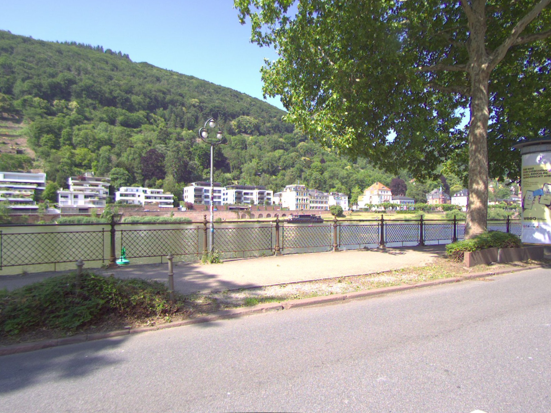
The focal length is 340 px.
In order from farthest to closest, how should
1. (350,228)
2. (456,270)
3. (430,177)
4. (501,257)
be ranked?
1. (430,177)
2. (350,228)
3. (501,257)
4. (456,270)

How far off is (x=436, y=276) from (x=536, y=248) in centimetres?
627

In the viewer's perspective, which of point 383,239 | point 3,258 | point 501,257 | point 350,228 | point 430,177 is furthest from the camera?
point 430,177

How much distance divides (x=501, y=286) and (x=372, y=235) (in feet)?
20.7

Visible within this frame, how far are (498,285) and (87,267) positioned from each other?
9502 mm

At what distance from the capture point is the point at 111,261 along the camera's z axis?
27.7ft

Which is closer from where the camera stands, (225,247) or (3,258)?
(3,258)

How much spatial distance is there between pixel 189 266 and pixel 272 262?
2.20 meters

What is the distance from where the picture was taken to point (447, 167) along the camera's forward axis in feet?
82.4

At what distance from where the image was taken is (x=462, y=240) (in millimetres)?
9760

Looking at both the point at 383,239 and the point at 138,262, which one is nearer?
the point at 138,262

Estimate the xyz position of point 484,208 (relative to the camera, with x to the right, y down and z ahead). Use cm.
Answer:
(703, 6, 1165)

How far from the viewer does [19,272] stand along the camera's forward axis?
7423 millimetres

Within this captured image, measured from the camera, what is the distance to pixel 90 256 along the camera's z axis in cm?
826

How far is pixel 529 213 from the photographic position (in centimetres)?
1367

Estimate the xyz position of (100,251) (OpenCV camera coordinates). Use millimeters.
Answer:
(-4390, 1078, 8363)

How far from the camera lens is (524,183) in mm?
13682

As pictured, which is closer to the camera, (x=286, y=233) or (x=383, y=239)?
(x=286, y=233)

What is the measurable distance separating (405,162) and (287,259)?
13005mm

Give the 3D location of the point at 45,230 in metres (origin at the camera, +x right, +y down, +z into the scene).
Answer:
(-5.37, 0.54, 7.76)

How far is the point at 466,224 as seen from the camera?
1160cm

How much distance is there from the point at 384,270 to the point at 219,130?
580 cm

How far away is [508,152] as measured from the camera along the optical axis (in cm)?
2365
